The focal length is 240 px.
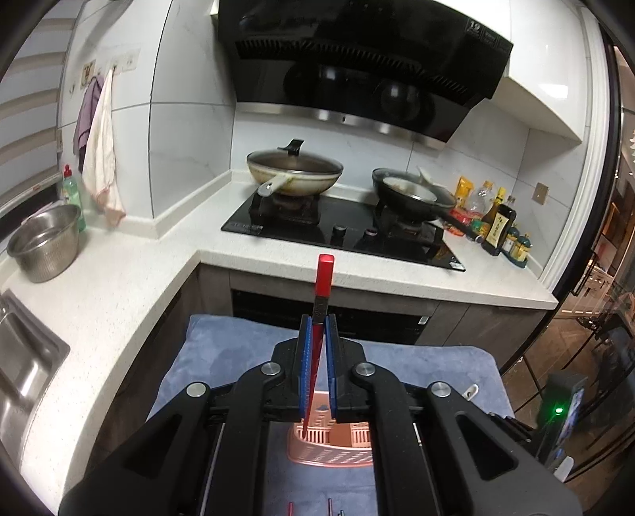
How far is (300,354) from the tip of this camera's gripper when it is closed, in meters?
0.044

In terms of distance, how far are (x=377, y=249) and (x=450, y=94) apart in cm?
63.3

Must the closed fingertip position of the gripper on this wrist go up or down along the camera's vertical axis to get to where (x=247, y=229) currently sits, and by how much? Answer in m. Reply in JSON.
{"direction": "up", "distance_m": 0.113}

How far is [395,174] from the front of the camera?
877 millimetres

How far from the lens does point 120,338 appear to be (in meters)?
0.293

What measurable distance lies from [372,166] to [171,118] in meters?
0.811

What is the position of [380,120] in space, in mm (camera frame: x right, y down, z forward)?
(243, -535, 827)

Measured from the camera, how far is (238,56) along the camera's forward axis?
600 mm

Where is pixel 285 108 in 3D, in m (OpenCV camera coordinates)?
(-0.127, -0.586, 0.829)

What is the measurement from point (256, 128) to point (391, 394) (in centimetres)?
108.9

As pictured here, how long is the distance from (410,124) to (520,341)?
1052 millimetres

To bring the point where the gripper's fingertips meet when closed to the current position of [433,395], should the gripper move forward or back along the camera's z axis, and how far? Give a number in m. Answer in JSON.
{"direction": "back", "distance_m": 0.071}

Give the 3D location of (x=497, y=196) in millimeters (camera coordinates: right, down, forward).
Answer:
(800, -274, 850)

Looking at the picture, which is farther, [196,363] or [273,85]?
[273,85]

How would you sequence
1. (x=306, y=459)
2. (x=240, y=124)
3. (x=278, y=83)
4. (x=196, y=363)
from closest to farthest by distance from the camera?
(x=306, y=459) → (x=196, y=363) → (x=278, y=83) → (x=240, y=124)

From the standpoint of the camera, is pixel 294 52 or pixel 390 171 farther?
pixel 390 171

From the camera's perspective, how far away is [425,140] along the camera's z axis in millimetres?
864

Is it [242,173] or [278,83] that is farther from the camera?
[242,173]

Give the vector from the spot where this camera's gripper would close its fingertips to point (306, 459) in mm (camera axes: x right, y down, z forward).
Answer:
(-15, 234, 113)

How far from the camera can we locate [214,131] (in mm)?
759

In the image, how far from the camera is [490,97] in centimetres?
51.5

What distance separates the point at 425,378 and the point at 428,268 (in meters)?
0.347

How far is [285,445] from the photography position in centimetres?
27.7

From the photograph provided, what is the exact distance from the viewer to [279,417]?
0.213 feet

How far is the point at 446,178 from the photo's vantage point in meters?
0.996

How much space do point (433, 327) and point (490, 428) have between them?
2.460 feet

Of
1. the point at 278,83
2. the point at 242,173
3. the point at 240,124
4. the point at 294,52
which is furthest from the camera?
the point at 242,173
